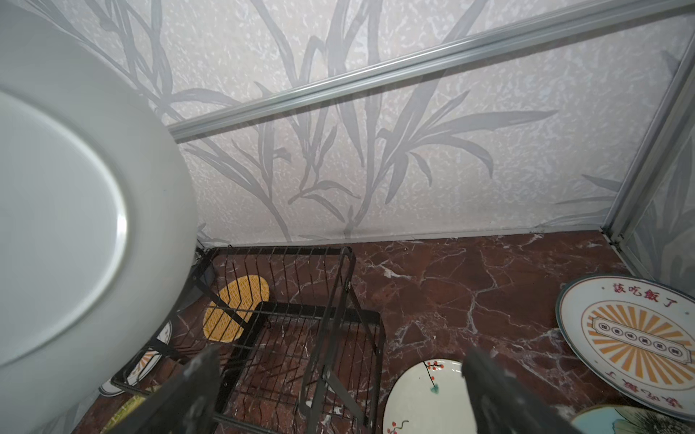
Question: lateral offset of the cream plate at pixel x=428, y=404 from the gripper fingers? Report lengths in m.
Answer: 0.14 metres to the right.

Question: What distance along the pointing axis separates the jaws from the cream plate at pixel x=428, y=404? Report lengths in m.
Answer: ~0.16 metres.

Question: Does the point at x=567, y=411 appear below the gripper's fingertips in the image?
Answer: Yes.

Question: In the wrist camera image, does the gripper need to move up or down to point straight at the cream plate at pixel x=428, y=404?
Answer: Down.

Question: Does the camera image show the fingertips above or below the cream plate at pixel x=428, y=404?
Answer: Above.

